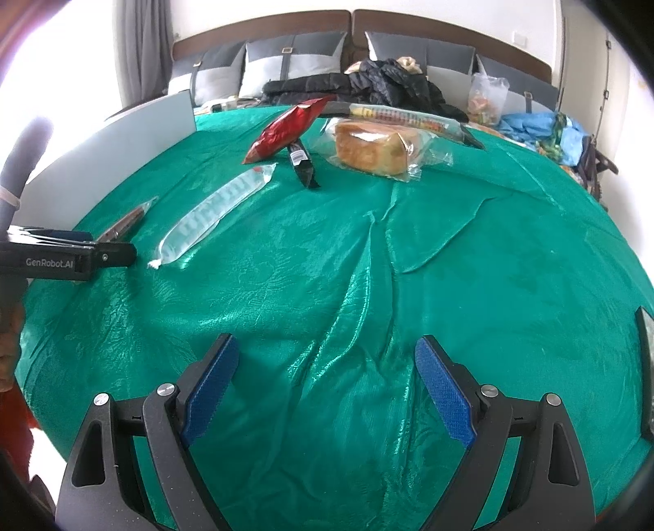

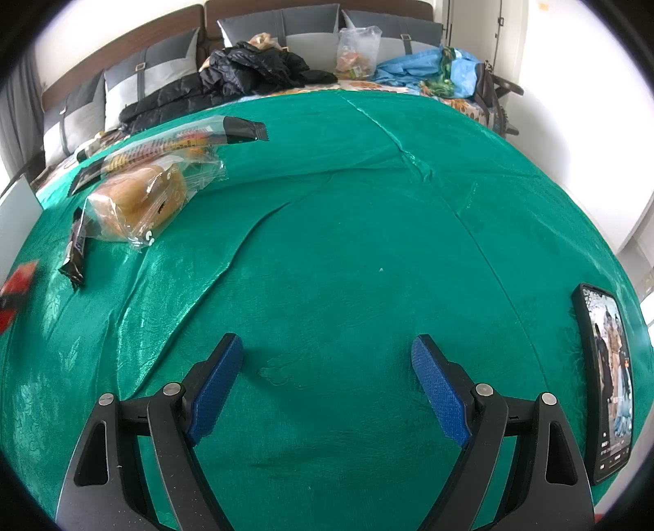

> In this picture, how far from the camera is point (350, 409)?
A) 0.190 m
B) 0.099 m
B
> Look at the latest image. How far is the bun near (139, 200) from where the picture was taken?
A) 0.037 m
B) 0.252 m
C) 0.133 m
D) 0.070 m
C
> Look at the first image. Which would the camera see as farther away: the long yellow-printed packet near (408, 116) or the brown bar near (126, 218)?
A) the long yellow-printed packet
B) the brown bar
A
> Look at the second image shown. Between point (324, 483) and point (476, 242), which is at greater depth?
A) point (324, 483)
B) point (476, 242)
B
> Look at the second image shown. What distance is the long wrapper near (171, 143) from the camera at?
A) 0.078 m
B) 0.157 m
B
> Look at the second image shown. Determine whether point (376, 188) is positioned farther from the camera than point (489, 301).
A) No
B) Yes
B
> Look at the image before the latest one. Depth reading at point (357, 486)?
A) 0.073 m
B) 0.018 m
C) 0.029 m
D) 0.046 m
A
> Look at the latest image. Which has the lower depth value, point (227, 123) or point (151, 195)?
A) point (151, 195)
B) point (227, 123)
A
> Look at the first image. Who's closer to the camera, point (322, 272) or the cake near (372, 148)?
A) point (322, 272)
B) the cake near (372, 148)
A
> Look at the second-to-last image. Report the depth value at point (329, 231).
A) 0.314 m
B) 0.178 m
B
